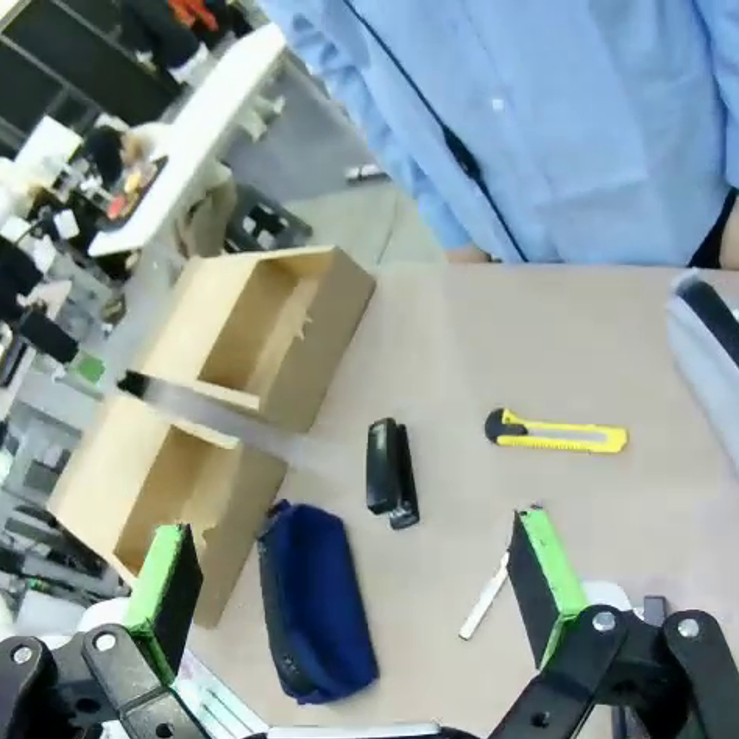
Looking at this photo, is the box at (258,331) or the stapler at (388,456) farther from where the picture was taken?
the box
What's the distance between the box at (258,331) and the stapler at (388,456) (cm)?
about 38.6 centimetres
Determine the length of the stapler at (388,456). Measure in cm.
about 11.7 centimetres
